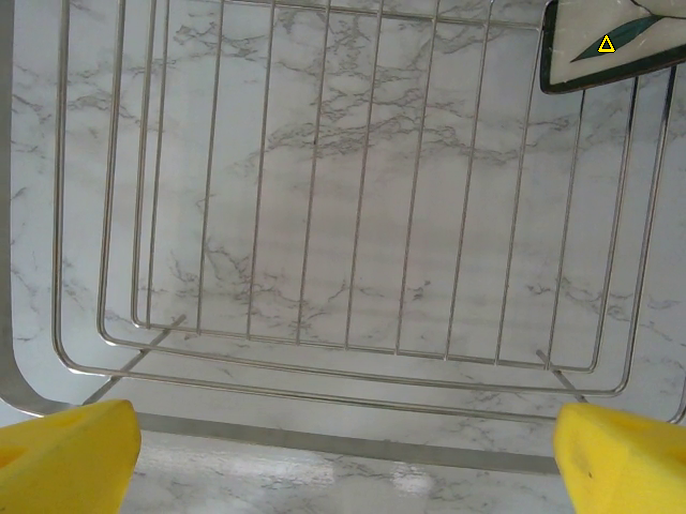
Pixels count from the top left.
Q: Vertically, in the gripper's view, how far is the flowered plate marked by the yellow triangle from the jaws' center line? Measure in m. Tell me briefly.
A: Estimate: 0.083 m up.
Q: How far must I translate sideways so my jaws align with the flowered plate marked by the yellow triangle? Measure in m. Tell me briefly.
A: 0.125 m right, roughly.
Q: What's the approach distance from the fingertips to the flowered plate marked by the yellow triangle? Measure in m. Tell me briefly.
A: 0.159 m or so.
